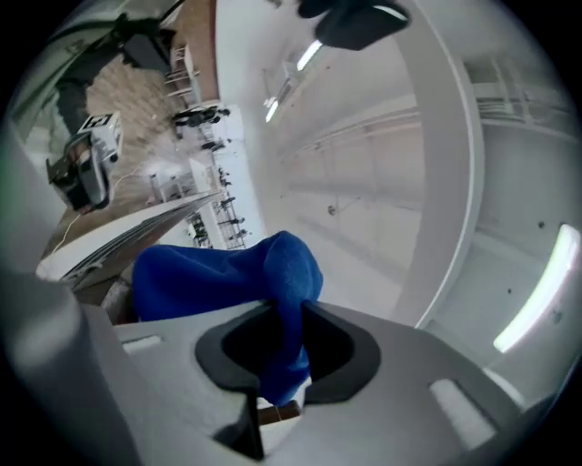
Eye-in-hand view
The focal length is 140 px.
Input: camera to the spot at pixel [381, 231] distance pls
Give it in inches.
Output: 91.2 in
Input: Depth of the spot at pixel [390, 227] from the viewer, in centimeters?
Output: 211.2 cm
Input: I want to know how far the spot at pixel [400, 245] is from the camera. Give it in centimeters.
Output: 199.9 cm
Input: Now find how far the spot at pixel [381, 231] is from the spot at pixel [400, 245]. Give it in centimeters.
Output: 43.7 cm
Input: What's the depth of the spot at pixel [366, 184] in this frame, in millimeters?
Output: 2296 mm
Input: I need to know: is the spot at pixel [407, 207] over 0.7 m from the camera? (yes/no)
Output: Yes
